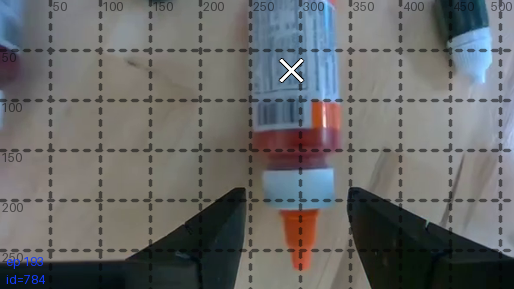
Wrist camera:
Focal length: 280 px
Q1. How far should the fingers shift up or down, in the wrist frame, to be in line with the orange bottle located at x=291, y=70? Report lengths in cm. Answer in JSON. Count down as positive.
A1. {"down_cm": -4.9}

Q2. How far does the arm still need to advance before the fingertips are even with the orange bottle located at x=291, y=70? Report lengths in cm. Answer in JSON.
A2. {"result_cm": 0.5}

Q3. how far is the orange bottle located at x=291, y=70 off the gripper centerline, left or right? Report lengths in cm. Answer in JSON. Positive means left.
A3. {"left_cm": 0.5}

